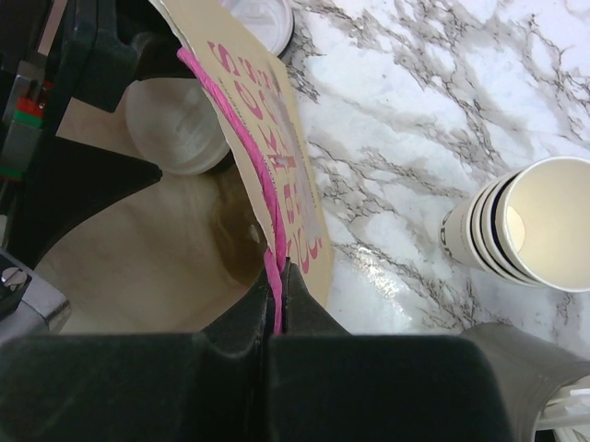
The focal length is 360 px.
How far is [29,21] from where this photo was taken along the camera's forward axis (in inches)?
5.19

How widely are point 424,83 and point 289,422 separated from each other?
0.443 m

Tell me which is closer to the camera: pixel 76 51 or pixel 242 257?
pixel 76 51

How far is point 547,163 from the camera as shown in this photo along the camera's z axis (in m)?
0.240

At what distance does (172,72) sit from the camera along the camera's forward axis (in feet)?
0.574

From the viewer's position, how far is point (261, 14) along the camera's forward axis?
15.67 inches

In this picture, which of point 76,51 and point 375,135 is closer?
point 76,51

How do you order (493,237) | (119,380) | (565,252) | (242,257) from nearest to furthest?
(119,380)
(493,237)
(565,252)
(242,257)

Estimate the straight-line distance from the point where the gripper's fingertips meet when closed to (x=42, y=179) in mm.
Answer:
142

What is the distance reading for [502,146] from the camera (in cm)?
39.9

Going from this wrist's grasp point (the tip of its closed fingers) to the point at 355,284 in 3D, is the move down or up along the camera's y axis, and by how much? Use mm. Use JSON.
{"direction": "down", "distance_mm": 48}

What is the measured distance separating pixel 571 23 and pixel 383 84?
0.222 metres

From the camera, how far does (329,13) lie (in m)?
0.421

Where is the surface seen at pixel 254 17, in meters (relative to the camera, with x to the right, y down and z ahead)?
(-0.047, -0.229, 0.400)

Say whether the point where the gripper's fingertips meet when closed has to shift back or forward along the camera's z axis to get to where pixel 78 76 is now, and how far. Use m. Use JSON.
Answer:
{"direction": "back", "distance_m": 0.045}

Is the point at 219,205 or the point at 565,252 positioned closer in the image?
the point at 565,252

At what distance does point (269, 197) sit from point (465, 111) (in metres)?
0.360

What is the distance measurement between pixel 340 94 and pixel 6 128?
354 millimetres

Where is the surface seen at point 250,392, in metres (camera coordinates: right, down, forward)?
(-0.007, 0.025, 0.053)

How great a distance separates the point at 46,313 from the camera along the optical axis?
0.328 ft

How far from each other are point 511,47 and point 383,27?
0.481ft

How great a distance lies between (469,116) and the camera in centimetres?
40.3

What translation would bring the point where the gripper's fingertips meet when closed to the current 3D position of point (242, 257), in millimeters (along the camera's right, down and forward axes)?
(-51, 16, 231)

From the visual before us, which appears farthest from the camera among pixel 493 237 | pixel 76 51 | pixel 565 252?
pixel 565 252

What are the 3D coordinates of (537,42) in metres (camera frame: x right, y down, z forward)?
(0.273, -0.205, 0.405)

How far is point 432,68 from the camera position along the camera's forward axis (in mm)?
410

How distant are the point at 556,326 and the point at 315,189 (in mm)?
297
